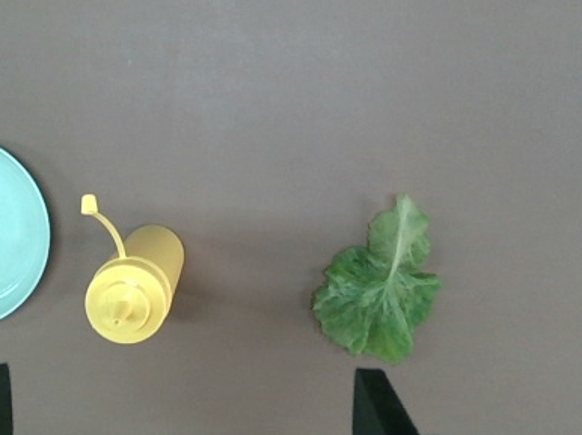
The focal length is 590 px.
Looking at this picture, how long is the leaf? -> approximately 160 millimetres
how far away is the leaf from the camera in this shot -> approximately 578 millimetres
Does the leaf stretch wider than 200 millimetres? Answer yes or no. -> no
